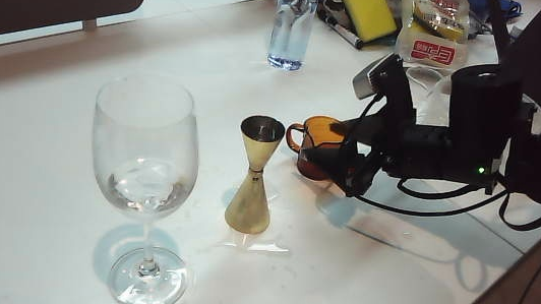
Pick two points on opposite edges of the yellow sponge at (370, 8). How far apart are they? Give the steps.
Actual size ≈ 7.1 cm
Edges: (351, 17), (385, 3)
Size in pixels = √((385 − 351)² + (17 − 3)²) = 37 px
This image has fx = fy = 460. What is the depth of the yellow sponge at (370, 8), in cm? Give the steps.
Distance from the camera = focal length × actual size / size in pixels = 460 × 7.1 / 37 = 88.3 cm
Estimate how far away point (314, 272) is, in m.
0.479
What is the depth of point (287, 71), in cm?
77.4
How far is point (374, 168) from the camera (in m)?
0.484
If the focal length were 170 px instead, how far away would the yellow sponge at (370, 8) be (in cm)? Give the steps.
Distance from the camera = focal length × actual size / size in pixels = 170 × 7.1 / 37 = 32.6 cm
